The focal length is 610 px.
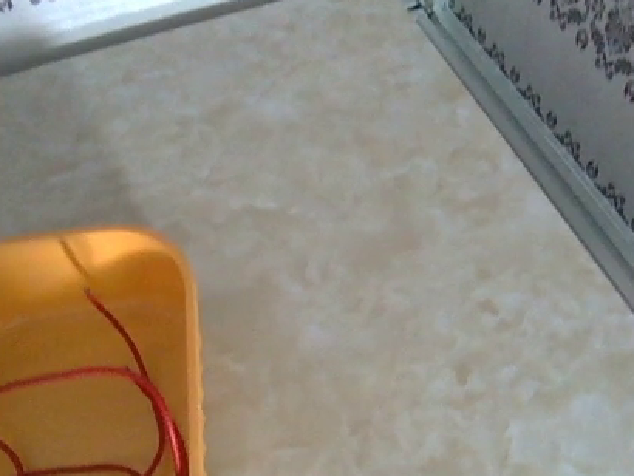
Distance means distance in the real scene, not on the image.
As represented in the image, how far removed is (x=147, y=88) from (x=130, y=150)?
2.63 inches

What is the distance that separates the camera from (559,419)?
1.063ft

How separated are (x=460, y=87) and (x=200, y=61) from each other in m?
0.213

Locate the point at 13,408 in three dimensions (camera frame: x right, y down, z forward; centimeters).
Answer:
(-17.3, 9.7, 34.6)

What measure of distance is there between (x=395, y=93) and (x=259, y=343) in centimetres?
23.4

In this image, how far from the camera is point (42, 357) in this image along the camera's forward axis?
0.364 metres

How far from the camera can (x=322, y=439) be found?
0.328m

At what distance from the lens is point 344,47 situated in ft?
1.706

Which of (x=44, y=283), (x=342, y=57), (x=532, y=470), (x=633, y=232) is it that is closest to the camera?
(x=532, y=470)

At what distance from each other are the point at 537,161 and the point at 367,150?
14.5 centimetres

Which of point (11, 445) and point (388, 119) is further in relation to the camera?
point (388, 119)

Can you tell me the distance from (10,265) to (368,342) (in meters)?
0.210

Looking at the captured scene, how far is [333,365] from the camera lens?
35.3 cm

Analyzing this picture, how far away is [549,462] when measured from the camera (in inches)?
12.24

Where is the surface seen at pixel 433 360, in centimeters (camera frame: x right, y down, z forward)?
(6.9, 7.2, 35.0)

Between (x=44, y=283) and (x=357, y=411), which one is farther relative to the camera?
(x=44, y=283)

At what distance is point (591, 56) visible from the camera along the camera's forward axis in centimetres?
43.3

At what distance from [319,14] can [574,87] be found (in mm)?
226

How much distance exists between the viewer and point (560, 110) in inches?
19.10

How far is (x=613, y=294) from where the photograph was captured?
1.206 ft

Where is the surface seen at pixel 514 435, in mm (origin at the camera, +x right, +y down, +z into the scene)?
(109, 108, 321)

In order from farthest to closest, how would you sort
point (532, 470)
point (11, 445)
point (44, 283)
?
point (44, 283), point (11, 445), point (532, 470)
